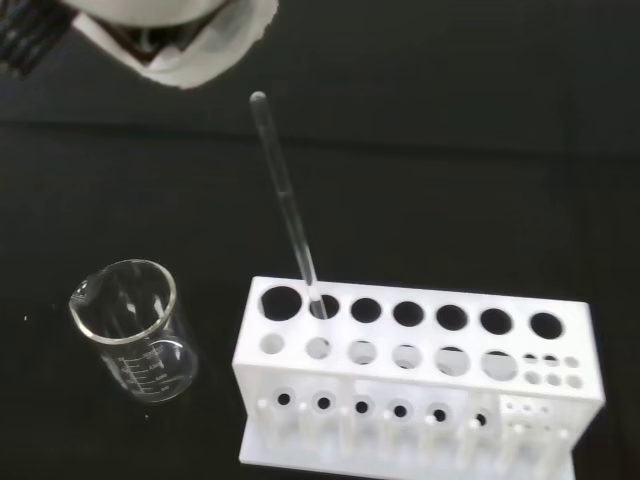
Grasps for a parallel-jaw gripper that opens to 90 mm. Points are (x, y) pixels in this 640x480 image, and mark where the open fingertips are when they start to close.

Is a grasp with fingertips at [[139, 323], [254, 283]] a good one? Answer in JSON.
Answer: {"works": false, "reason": "blocked"}

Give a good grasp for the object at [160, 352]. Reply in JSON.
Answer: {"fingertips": [[74, 357], [195, 292]]}

